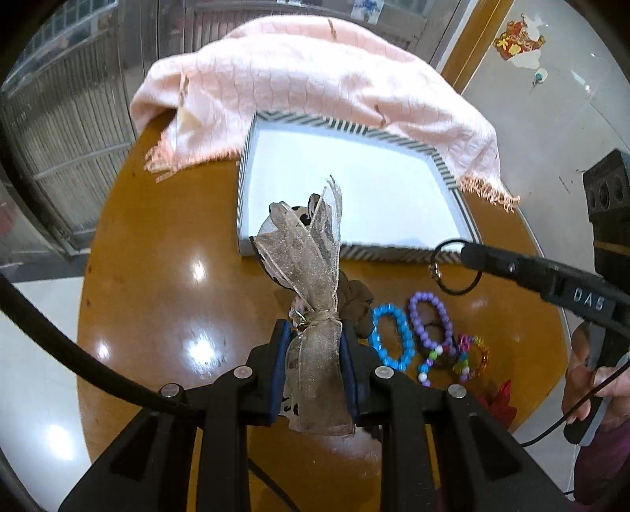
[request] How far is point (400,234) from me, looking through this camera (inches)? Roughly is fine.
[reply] Maybe 12 inches.
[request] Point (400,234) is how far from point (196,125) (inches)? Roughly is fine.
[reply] Straight line: 12 inches.
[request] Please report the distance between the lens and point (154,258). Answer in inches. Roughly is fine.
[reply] Its depth is about 9 inches.
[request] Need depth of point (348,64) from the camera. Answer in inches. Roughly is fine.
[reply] The depth is 14 inches.
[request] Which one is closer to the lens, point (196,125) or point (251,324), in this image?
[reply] Pretty sure it's point (251,324).
